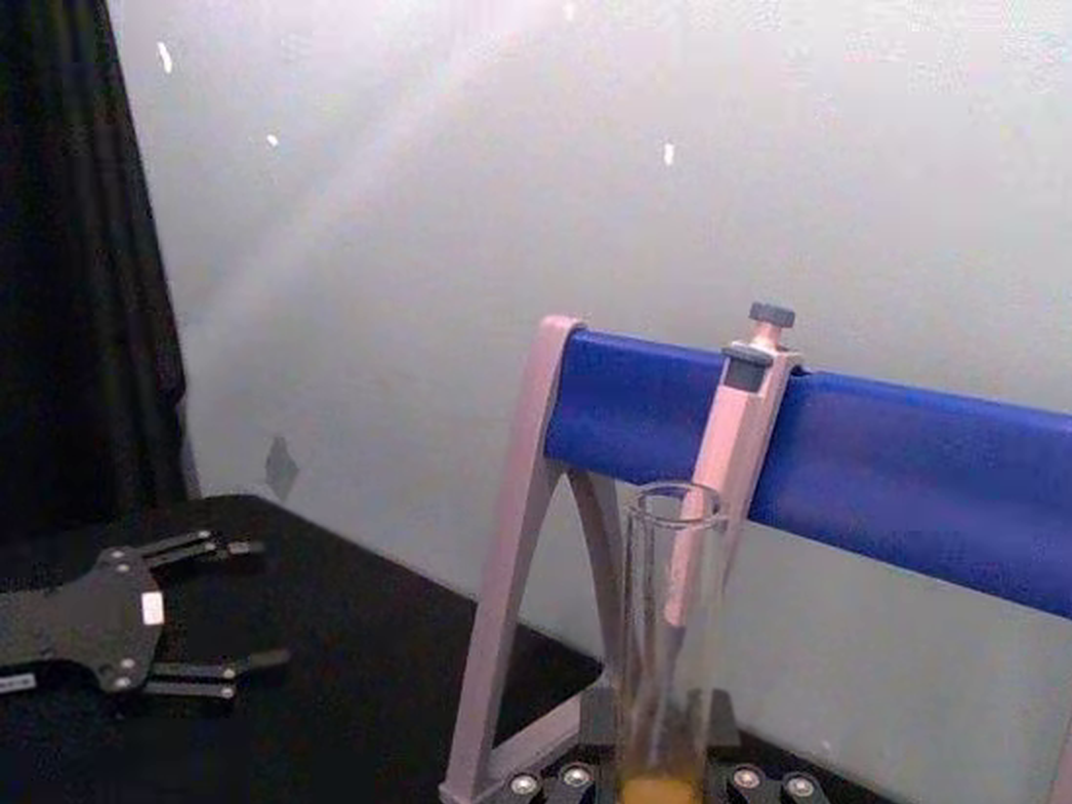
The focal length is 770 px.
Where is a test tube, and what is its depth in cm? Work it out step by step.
Pixel: (649, 791)
Endpoints: (622, 672), (716, 678)
Apparent span = √((716 - 622)² + (678 - 672)²) = 94 px
Real span ≈ 1.6 cm
Distance from the camera = focal length × real span / apparent span = 770 × 1.6 / 94 = 13.1 cm
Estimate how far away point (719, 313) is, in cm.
46.0
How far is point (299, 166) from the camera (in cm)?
68.2
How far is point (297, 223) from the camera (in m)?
0.704
